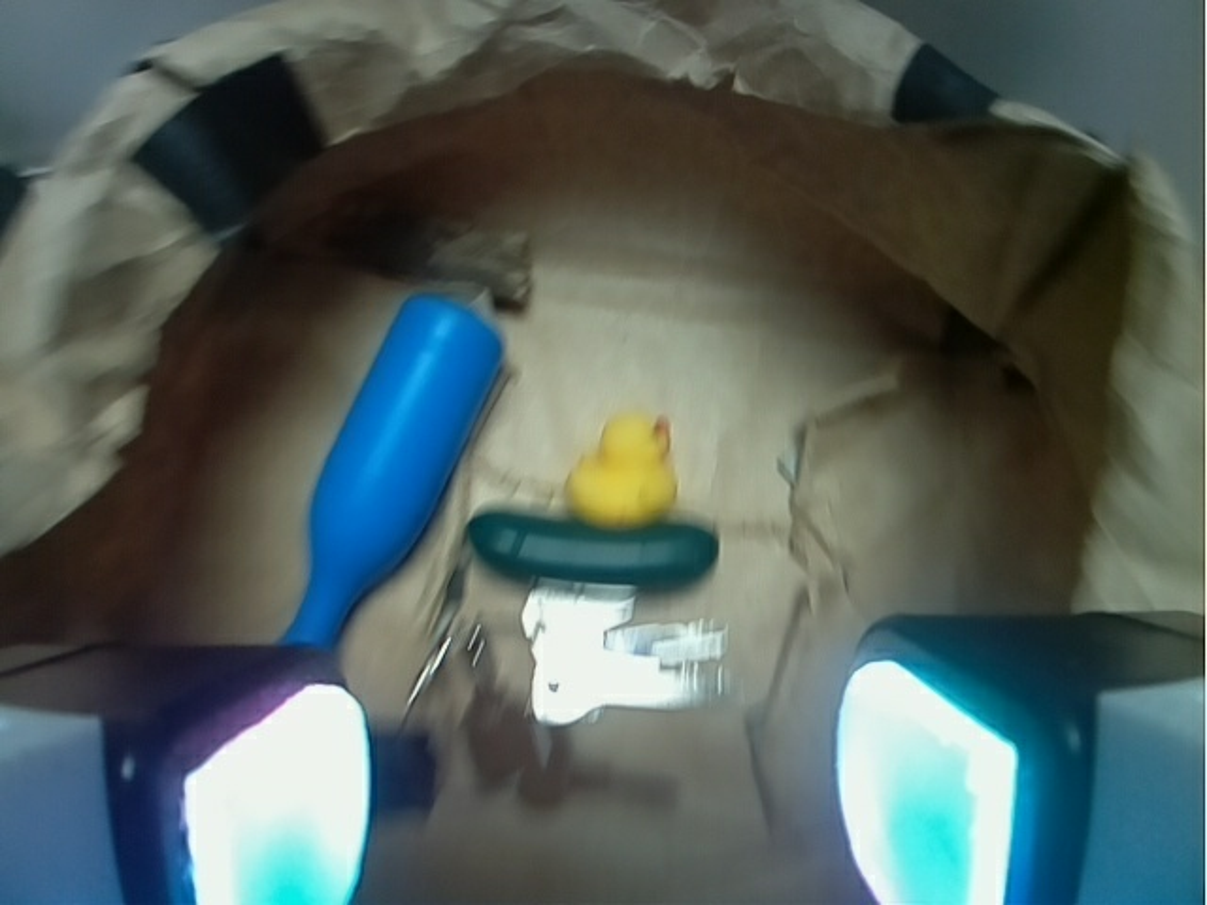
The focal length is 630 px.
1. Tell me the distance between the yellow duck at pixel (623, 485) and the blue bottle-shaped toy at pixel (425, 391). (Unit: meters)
0.061
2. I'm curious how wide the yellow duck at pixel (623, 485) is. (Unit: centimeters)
2.9
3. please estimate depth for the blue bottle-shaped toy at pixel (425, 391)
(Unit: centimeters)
17.0
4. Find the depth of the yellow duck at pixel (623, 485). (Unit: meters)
0.177
